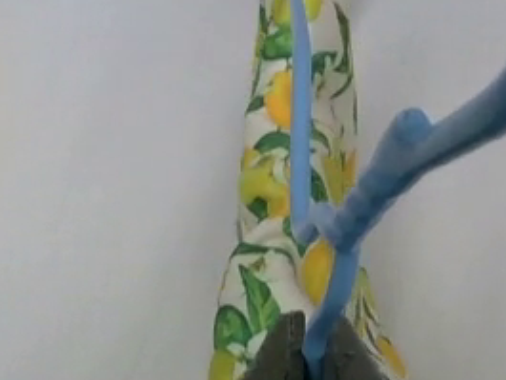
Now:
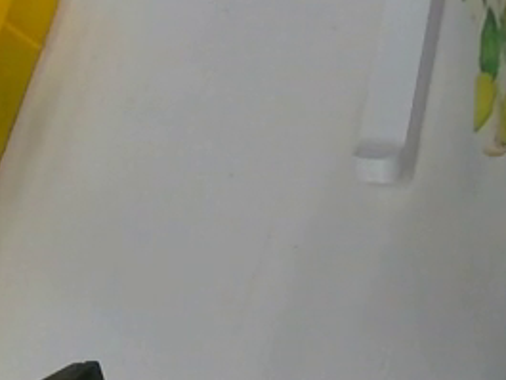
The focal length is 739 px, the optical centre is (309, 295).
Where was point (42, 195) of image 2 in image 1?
out of view
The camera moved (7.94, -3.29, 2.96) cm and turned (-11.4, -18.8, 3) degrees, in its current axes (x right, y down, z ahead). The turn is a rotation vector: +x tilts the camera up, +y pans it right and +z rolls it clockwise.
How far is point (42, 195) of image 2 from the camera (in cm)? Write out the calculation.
Match in image 1: out of view, so can't triangulate
Estimated depth ≈ 54.9 cm
